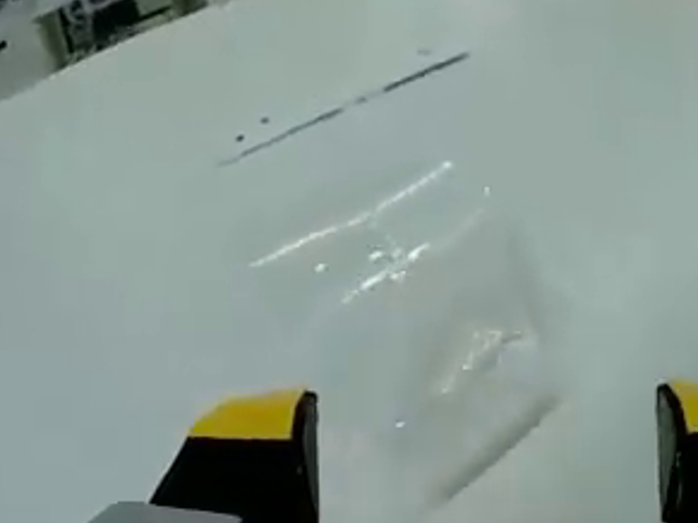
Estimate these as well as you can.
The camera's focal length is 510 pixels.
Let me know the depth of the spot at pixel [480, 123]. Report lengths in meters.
0.419 m
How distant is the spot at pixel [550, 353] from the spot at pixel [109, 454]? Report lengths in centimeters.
25.6 cm
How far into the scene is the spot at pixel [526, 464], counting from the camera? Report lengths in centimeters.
21.3 cm
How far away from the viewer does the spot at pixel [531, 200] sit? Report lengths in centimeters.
33.7 cm
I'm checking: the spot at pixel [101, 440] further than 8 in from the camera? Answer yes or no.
yes
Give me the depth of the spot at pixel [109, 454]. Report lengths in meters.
0.259 m
